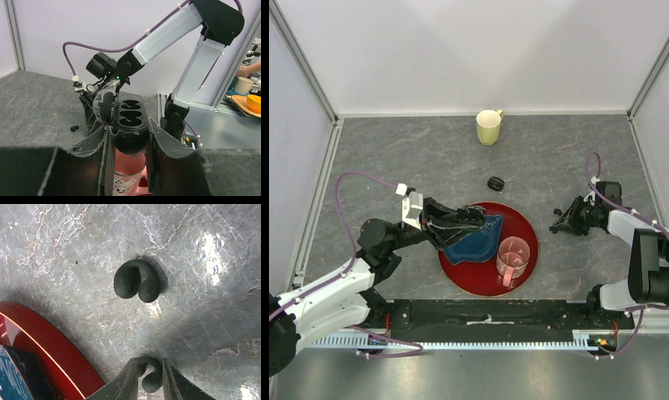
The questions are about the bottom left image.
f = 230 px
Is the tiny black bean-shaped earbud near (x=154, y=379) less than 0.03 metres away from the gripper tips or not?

yes

